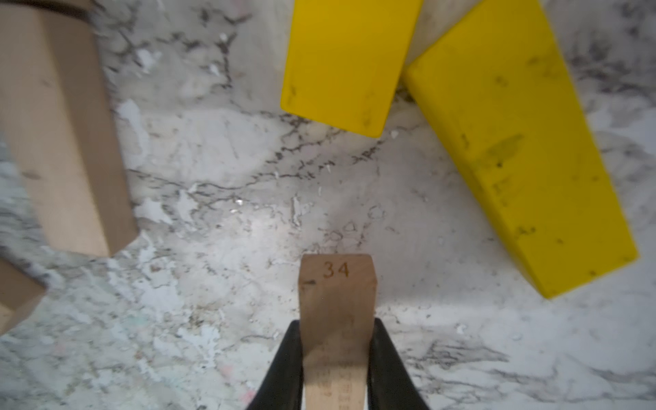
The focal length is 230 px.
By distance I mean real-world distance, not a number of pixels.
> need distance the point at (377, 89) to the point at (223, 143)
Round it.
approx. 2 inches
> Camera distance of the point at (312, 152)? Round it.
approx. 3 inches
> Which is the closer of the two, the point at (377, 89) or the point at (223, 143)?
the point at (377, 89)
